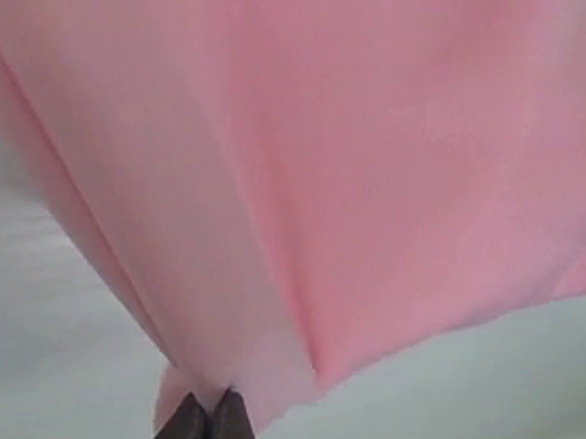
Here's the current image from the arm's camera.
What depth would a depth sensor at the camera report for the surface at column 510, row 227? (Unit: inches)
around 7.8 inches

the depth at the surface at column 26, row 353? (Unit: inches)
around 9.5 inches

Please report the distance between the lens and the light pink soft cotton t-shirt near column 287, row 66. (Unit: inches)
around 8.0 inches

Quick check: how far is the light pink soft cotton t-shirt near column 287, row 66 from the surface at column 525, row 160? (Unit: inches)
around 2.4 inches

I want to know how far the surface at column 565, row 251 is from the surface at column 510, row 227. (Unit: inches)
around 0.7 inches

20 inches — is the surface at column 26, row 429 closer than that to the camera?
yes

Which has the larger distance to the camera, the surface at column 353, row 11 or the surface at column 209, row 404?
the surface at column 353, row 11

